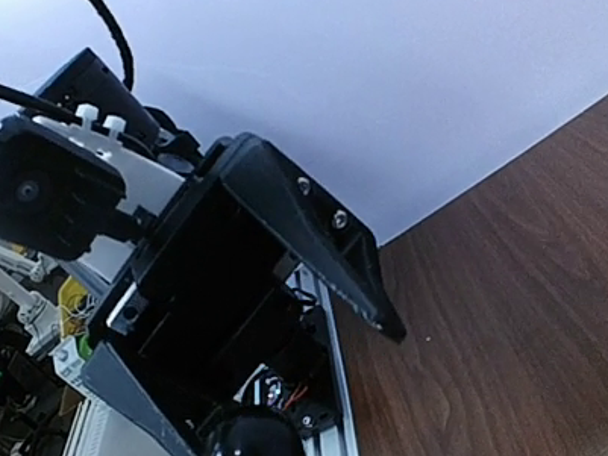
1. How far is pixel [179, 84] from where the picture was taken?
24.8 in
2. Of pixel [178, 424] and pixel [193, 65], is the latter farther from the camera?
Yes
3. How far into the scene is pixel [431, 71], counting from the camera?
25.7 in
